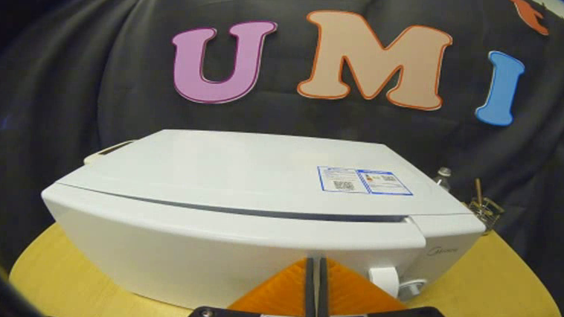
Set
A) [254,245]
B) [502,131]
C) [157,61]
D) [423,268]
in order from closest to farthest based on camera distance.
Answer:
[254,245] < [423,268] < [502,131] < [157,61]

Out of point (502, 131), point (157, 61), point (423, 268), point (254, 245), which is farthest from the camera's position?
point (157, 61)

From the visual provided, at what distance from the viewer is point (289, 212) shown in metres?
0.168

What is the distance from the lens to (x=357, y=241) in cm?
14.0

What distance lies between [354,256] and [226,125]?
0.547 m

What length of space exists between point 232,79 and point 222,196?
18.61 inches

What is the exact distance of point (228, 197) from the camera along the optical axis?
18.1 centimetres

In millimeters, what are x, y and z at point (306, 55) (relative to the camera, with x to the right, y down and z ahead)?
(50, -273, 505)

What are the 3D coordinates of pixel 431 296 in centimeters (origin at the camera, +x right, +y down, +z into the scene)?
(26.0, 28.0, 29.3)

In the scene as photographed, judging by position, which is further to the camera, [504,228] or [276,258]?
[504,228]

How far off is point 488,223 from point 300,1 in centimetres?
81.7

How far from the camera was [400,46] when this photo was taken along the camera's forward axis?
0.450 meters

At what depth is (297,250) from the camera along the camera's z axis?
139mm

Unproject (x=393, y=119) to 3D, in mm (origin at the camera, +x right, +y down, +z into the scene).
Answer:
(267, -113, 527)

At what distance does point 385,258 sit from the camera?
0.471ft

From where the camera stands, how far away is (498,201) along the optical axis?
48.7 centimetres

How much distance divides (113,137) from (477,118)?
1.117 m

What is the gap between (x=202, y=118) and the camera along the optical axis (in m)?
0.629

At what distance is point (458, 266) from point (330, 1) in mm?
750

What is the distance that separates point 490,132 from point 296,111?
552 millimetres

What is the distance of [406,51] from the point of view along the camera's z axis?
17.77 inches

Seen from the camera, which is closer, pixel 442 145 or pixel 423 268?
pixel 423 268

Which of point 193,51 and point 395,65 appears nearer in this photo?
point 395,65
